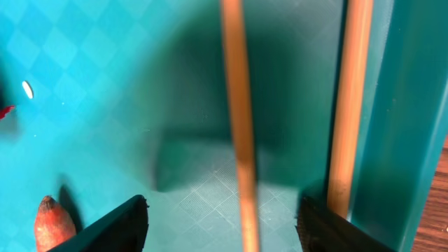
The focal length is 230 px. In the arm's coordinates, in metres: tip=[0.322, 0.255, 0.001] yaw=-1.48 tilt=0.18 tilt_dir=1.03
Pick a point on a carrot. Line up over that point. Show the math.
Carrot: pixel (54, 230)
Going straight down, the gripper lands at: (224, 197)
Error right in the image ≈ -0.079 m
Error up in the image ≈ -0.019 m
Image right, in the arm's axes = (cos(yaw), sin(yaw)) = (cos(-1.48), sin(-1.48)) = (0.091, -0.996)
Image up, in the arm's axes = (-sin(yaw), cos(yaw)) = (0.996, 0.091)
Move = error right × image right + error up × image up = -0.079 × (0.091, -0.996) + (-0.019) × (0.996, 0.091) = (-0.026, 0.077) m
New position = tip + move = (0.322, 0.255) + (-0.026, 0.077) = (0.296, 0.332) m
Length of the move = √((-0.026)² + 0.077²) = 0.081 m
Lined up already (within 0.02 m)? 0.081 ≥ 0.02, so no
